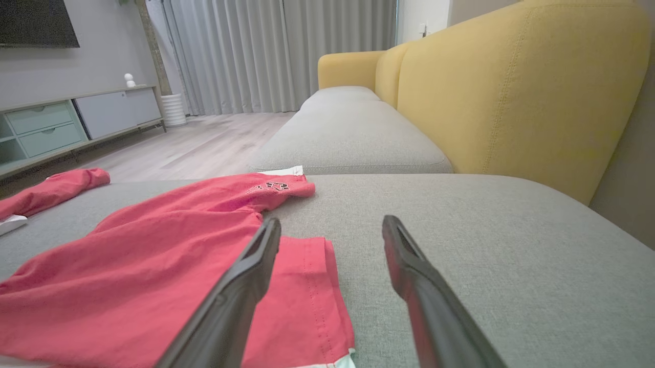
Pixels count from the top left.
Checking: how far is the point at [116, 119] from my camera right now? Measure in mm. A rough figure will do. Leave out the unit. 2180
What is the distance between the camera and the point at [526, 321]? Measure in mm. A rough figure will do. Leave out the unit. 189
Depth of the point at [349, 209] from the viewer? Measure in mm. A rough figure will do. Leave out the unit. 336
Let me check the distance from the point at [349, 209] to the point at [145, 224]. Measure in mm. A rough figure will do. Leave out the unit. 229
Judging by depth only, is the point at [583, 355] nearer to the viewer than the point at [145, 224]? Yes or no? Yes.
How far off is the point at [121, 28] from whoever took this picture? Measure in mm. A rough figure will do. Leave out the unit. 2540
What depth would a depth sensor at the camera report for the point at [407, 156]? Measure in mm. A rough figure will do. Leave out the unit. 641
